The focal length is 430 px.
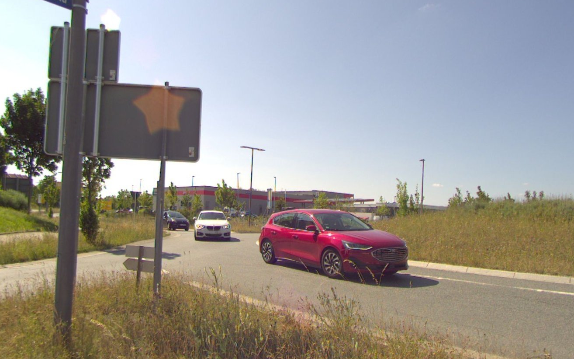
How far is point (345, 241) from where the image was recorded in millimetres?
9356

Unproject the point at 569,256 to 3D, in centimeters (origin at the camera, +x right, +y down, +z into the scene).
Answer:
(655, 175, 1075)

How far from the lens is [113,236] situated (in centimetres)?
1621

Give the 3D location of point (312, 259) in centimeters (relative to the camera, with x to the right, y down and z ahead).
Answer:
(54, 174, 976)

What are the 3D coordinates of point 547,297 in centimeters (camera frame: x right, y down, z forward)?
(432, 190, 764)

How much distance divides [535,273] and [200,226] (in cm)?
1412

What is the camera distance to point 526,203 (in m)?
17.8

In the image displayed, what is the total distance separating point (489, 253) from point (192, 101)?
9.51 meters

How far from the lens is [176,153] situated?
5.27 meters

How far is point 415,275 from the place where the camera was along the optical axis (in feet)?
31.3

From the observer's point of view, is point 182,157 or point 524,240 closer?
point 182,157

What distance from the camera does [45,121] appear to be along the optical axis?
5.06 m

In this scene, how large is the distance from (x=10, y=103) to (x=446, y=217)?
81.4ft

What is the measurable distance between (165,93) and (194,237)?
15.5 metres

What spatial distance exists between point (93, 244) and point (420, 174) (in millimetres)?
35233

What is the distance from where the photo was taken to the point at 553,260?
1095 centimetres

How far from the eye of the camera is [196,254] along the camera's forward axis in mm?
12570

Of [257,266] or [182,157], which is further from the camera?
[257,266]

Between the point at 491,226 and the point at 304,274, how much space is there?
28.6ft

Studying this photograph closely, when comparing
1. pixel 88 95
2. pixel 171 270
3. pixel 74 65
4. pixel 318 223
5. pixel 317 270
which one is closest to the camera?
pixel 74 65

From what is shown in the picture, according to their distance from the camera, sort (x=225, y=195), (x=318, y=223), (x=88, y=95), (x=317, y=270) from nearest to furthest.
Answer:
(x=88, y=95)
(x=317, y=270)
(x=318, y=223)
(x=225, y=195)

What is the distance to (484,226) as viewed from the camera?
15.2m

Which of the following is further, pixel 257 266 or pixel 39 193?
pixel 39 193
